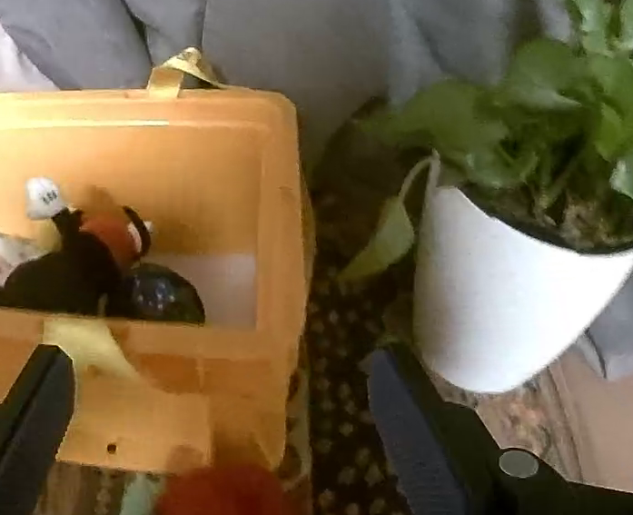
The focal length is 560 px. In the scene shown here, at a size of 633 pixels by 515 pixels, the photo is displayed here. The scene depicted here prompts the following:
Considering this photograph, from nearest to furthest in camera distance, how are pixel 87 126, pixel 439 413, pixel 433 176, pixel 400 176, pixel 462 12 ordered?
pixel 439 413 → pixel 433 176 → pixel 87 126 → pixel 462 12 → pixel 400 176

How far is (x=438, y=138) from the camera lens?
261 mm

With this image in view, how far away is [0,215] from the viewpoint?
379 millimetres

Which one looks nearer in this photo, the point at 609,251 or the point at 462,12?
the point at 609,251

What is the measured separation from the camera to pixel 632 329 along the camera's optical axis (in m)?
0.366

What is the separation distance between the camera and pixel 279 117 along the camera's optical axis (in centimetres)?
32.4

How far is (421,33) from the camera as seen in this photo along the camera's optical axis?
0.426 meters

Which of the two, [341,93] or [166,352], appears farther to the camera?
[341,93]

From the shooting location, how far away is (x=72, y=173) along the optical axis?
1.171 feet

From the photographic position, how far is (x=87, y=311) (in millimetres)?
292

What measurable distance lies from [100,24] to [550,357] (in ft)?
1.241

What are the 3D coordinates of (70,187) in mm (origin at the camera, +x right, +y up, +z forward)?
(-173, 48, 365)

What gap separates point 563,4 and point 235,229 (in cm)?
28.4

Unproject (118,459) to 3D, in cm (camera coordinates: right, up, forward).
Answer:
(-11.2, -12.2, 30.1)

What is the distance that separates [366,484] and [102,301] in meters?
0.193

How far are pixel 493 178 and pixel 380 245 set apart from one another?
71mm

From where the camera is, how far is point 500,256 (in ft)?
0.891

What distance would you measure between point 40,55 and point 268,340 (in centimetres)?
37.5

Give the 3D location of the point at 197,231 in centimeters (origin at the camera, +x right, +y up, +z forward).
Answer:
(-8.7, 1.9, 40.3)

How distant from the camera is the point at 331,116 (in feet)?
1.272

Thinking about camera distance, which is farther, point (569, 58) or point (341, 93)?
point (341, 93)

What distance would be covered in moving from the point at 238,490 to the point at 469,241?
0.552 ft

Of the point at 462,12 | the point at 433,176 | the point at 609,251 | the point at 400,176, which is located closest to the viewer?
the point at 609,251
